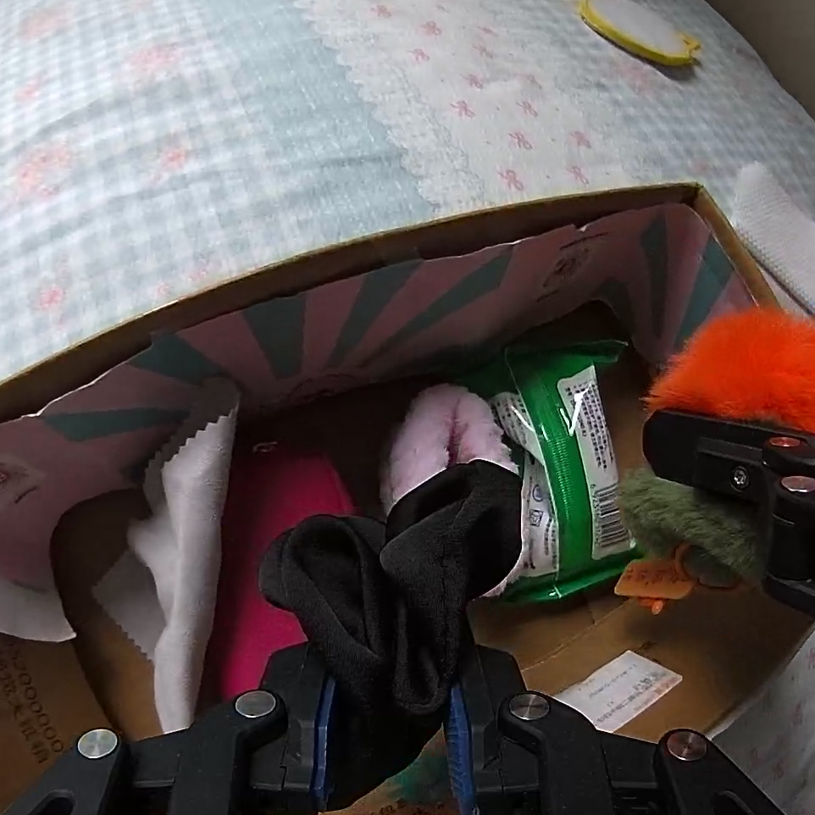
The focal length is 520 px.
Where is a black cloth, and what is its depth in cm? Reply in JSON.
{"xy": [381, 597], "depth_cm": 9.2}
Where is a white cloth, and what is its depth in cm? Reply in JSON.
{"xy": [183, 486], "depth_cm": 14.2}
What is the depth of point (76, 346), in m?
0.12
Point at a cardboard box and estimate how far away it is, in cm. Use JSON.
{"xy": [4, 700], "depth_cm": 12.2}
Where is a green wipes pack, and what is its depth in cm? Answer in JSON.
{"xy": [541, 394], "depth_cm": 19.4}
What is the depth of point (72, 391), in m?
0.12
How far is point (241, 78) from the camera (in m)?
0.24
